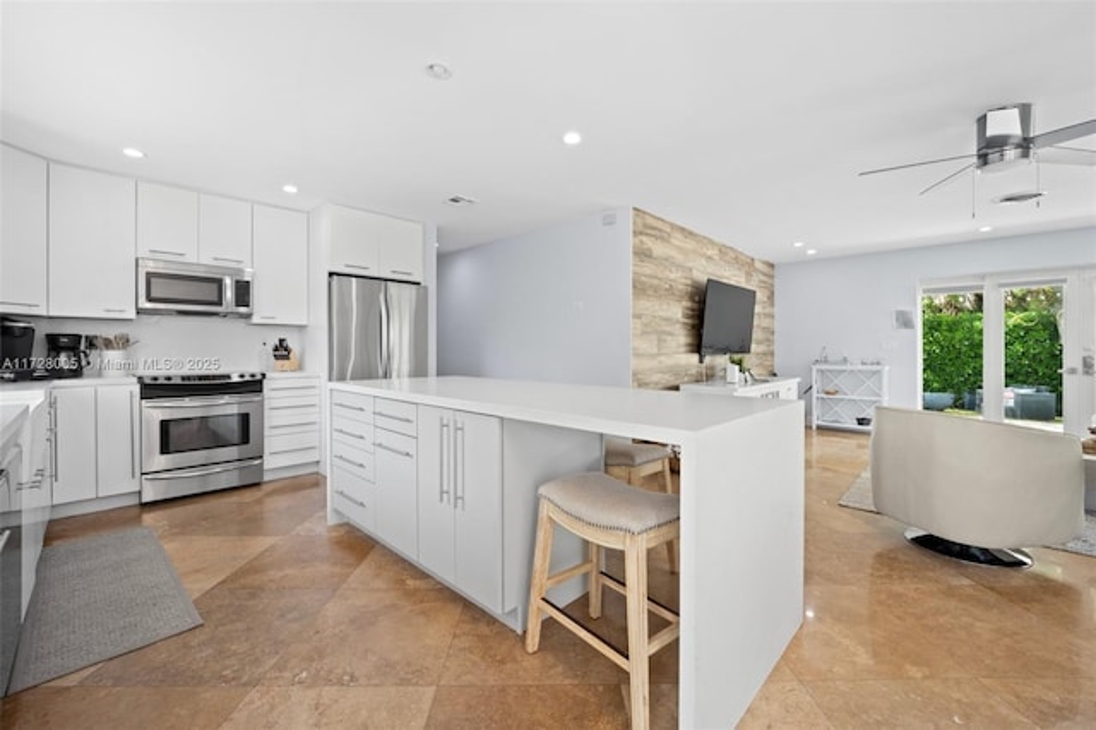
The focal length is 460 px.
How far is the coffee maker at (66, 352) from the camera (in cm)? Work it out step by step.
Edge pixels: (67, 333), (67, 378)
Real size ≈ 30.7 cm
Size in pixels = 378 - 333 = 45 px
Depth = focal length * real size / size in pixels = 460 * 30.7 / 45 = 313.8 cm
